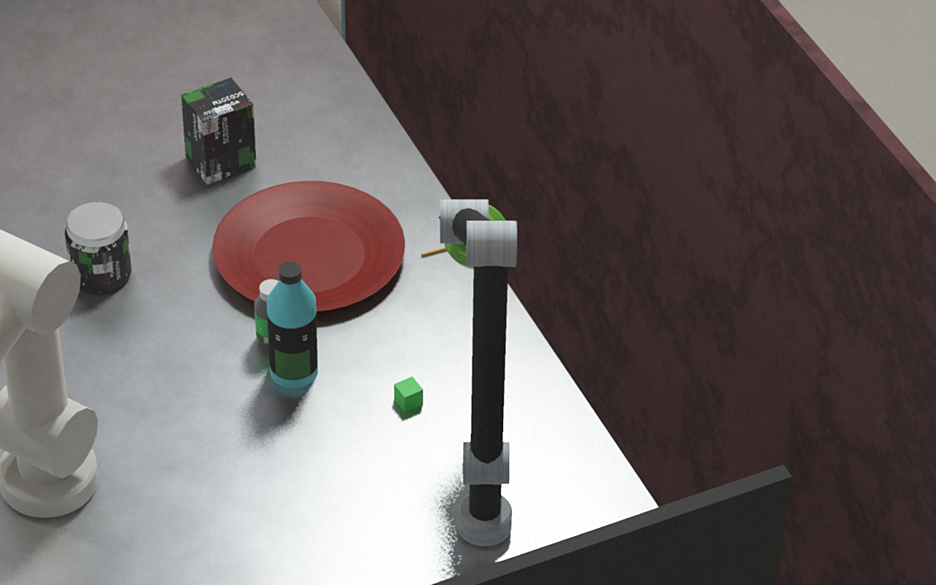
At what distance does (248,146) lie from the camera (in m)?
3.949

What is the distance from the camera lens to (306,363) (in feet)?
11.945

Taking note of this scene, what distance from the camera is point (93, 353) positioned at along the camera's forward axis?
3.706m

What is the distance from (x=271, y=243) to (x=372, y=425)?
1.223 feet

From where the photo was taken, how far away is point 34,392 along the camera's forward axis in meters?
3.370

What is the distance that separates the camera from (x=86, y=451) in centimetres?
348.2

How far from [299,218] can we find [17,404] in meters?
0.642

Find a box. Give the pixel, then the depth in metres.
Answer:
(219, 130), 3.899 metres

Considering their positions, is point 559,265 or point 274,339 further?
point 559,265

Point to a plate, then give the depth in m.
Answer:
(314,235), 3.874 m

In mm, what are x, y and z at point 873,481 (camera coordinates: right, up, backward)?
(510, -238, -3502)

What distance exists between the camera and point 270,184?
3.956 m

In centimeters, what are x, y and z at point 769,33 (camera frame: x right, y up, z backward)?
(37.0, 31.8, -341.5)

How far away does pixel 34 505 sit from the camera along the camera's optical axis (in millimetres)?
3475

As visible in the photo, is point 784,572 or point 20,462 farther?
point 784,572

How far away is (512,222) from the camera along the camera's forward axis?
320.1 centimetres

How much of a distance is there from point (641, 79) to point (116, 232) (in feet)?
2.447

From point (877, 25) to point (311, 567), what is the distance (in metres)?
2.352

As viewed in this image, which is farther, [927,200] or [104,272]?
[104,272]
